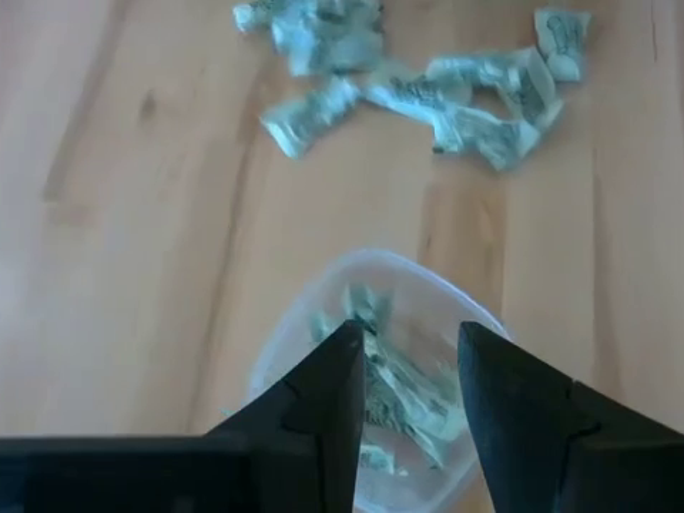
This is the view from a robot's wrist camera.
> please estimate depth for the surface at (510, 324)
Give it in millimeters. Reply in plain English.
About 215 millimeters.
> what depth is the surface at (60, 260) at
Give it in millimeters. Reply in plain English.
About 260 millimeters from the camera.
> Could you tell me how far apart the surface at (60, 260) and the surface at (510, 324) really are, in millimeters? Reply in plain English.
240 millimeters
> If you stretched a string from the surface at (14, 46) straight to the surface at (191, 352), how long would it be, in millimeters? Reply in plain English.
About 246 millimeters apart.
